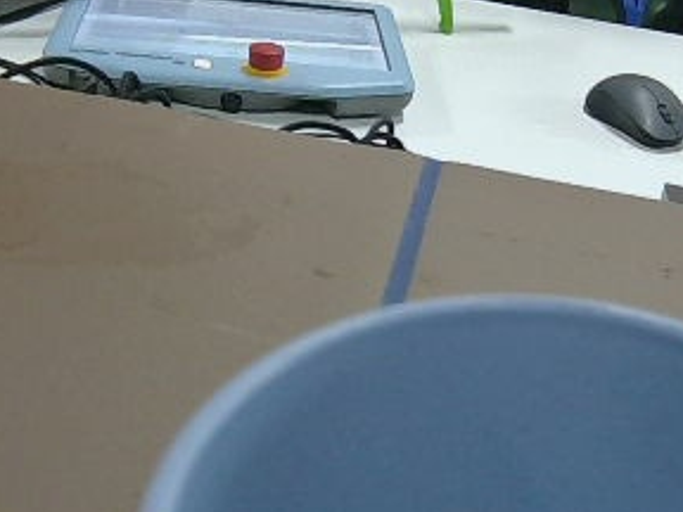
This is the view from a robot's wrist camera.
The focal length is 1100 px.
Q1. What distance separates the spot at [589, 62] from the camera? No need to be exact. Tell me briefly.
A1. Roughly 1093 millimeters from the viewpoint.

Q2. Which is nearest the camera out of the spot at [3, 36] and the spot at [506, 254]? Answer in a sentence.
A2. The spot at [506, 254] is nearer the lens.

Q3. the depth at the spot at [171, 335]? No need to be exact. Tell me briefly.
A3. Around 429 millimeters.

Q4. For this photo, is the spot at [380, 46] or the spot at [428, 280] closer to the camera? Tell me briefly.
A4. The spot at [428, 280], I think.

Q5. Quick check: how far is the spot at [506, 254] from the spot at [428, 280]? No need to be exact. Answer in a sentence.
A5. I'd say 49 millimeters.

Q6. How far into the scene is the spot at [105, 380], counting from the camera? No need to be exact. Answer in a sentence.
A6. It's about 399 millimeters away.

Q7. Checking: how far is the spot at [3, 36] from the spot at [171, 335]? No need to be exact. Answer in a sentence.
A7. My estimate is 595 millimeters.

